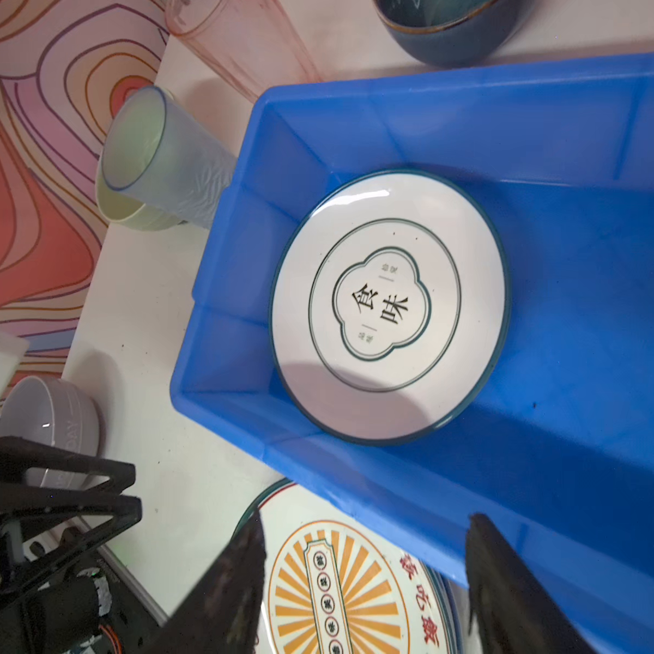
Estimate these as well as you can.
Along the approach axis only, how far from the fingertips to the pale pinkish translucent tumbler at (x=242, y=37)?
Approx. 29 centimeters
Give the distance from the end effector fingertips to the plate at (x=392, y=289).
Approx. 21 centimeters
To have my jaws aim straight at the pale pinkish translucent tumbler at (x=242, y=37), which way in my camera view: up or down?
Up
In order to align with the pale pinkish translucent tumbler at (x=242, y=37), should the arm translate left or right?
Left
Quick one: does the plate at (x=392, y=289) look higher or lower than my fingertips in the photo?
Higher
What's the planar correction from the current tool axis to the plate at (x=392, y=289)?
Right 2 centimeters, down 2 centimeters
